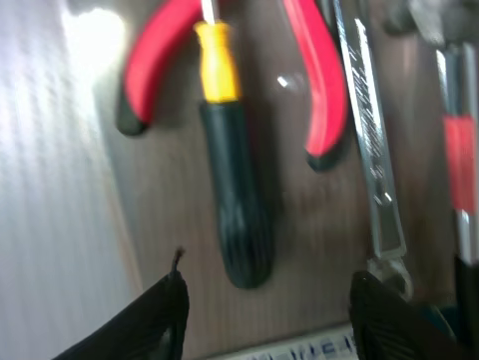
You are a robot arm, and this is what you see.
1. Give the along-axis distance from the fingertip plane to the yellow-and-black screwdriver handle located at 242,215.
approximately 3.3 cm
